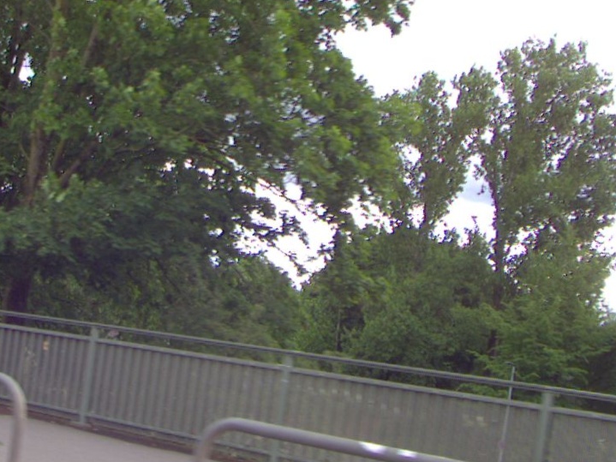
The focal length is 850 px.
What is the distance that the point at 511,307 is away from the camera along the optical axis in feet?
147

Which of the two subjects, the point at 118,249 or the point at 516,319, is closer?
the point at 118,249

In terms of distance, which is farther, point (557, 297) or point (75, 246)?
point (557, 297)

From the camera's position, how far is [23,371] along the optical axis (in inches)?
401

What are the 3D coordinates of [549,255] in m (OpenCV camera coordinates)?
(11.45, 1.26, 44.39)

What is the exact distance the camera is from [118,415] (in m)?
9.59

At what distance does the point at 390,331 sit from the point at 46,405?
41196 mm

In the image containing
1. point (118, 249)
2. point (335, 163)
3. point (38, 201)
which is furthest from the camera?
point (335, 163)

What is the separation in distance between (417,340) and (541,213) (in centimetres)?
938

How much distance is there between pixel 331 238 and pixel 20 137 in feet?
19.5

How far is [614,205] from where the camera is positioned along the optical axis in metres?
50.5

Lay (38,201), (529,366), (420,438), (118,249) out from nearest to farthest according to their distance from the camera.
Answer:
(420,438) → (118,249) → (38,201) → (529,366)

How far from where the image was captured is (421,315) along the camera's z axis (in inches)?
2037

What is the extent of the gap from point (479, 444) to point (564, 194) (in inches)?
1734

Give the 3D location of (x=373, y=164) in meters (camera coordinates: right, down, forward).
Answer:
(0.94, -0.95, 13.55)

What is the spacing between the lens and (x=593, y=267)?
4662 cm

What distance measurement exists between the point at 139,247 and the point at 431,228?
4684cm

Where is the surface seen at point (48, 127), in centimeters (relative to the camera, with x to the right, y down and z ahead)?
(-377, -149, 1208)

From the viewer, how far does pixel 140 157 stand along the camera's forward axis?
1346 cm

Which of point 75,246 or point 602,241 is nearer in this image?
point 75,246

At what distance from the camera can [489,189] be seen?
5325 cm

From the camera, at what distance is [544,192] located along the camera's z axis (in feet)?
162

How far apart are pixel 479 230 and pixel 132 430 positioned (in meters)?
49.8
